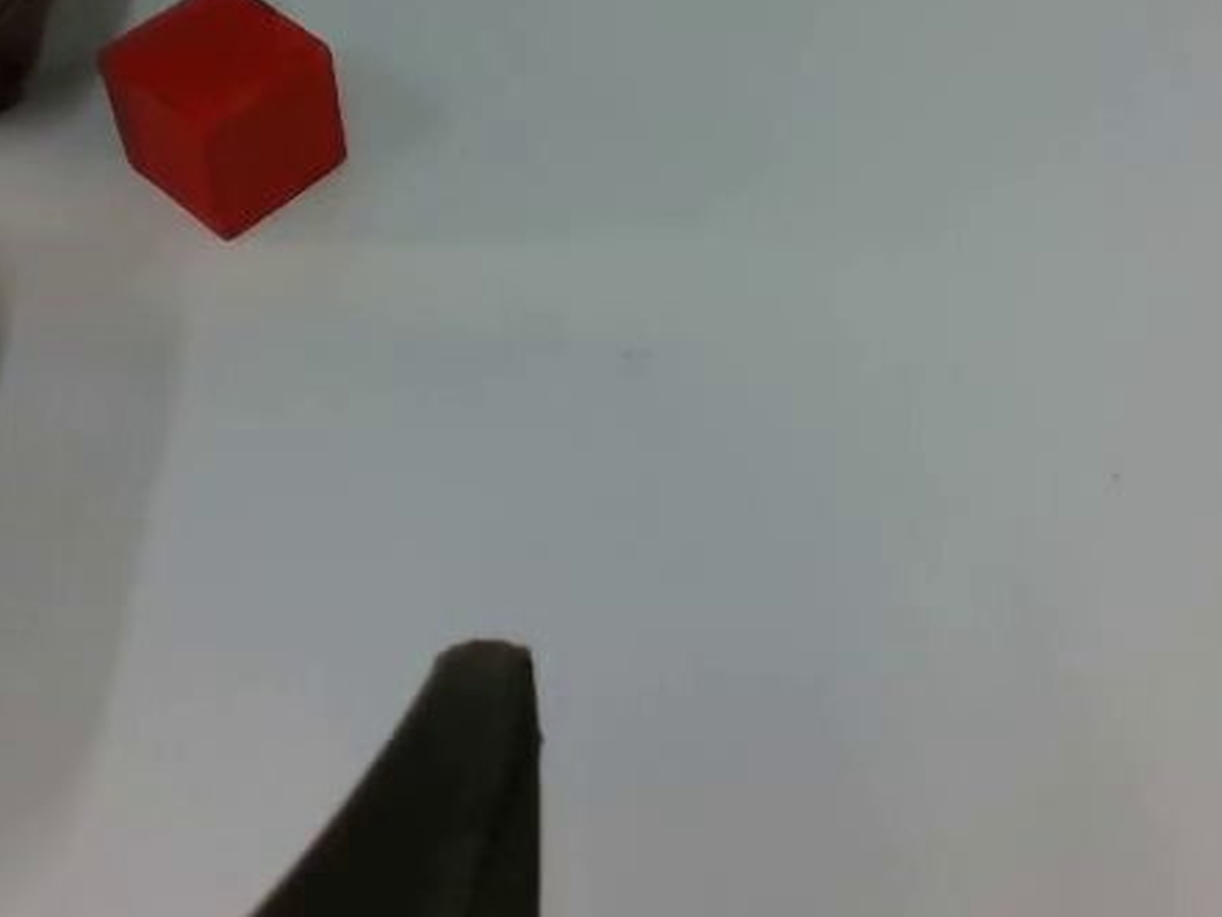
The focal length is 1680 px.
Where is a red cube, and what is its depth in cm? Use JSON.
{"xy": [223, 103], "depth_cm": 48.8}
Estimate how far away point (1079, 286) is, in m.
0.504
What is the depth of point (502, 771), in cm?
9.4
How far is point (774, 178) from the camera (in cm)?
53.3
